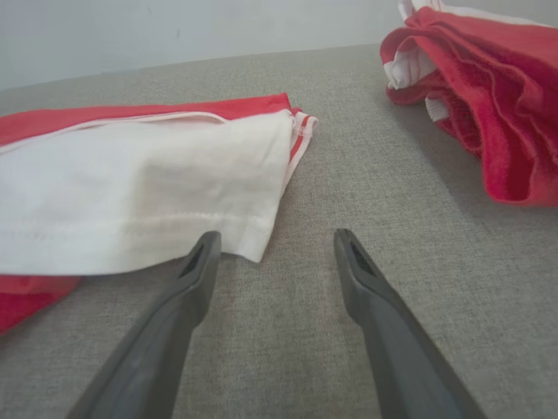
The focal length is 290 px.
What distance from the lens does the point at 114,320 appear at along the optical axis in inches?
4.25

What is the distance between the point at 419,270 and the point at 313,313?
0.046 metres

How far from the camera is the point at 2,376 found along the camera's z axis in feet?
0.319

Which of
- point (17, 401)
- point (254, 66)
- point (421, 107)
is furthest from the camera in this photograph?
point (254, 66)

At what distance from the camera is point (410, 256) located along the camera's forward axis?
11.6 centimetres

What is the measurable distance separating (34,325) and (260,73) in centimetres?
23.0

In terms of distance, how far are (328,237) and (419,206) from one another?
0.047 m

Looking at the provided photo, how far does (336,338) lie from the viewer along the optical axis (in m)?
0.100

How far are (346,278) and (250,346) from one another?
1.68 inches

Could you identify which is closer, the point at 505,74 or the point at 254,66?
the point at 505,74

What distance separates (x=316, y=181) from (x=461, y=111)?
0.086m

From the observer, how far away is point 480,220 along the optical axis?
12.5 cm

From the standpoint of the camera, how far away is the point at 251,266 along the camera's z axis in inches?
4.67

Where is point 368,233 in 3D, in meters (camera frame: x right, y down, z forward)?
(0.039, 0.011, 0.124)

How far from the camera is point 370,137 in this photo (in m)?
0.168

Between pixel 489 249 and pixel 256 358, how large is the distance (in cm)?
10.4

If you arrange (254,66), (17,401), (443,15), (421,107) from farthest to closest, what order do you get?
1. (254,66)
2. (421,107)
3. (443,15)
4. (17,401)

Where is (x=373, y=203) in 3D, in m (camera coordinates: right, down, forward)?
(0.045, -0.003, 0.134)

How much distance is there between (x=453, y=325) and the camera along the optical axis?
100 mm

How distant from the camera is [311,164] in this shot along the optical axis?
0.155 m

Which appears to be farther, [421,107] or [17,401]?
[421,107]

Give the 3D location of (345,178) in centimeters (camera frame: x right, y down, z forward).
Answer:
(3.4, -1.6, 14.6)

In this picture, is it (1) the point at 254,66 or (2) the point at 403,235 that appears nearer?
(2) the point at 403,235
